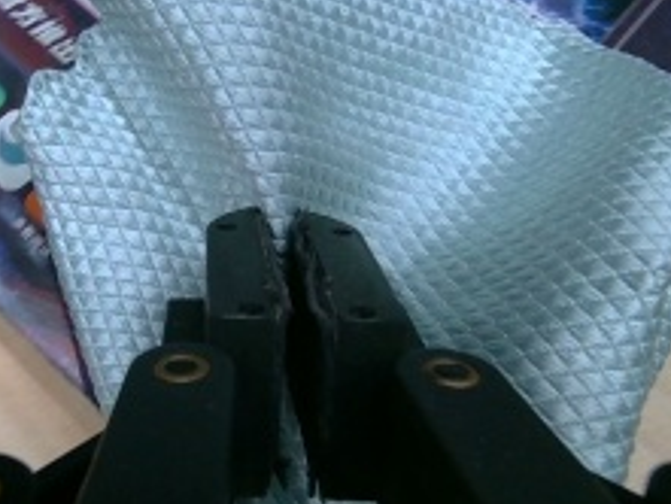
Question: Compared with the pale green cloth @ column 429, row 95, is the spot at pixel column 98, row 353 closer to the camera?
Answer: yep

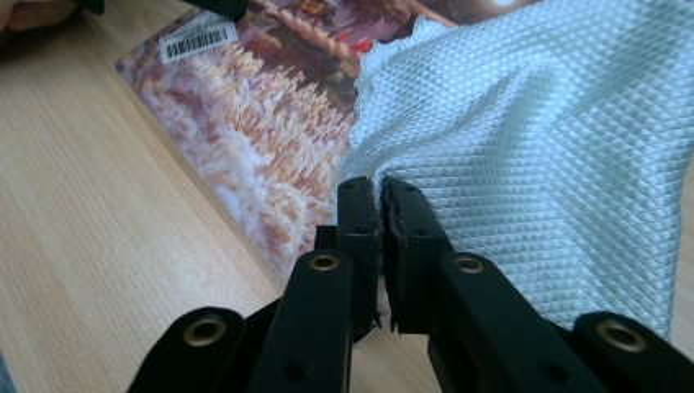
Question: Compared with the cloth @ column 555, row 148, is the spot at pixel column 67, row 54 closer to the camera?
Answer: nope

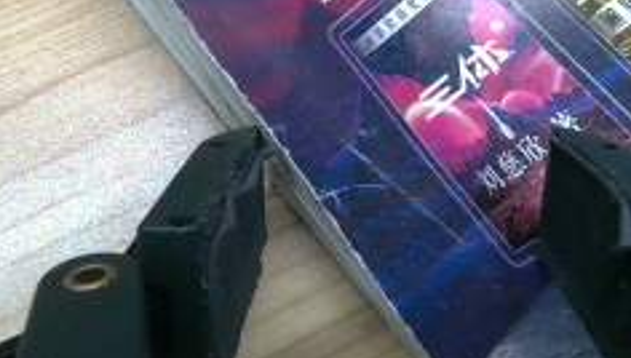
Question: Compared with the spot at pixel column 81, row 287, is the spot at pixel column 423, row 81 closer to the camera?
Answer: nope

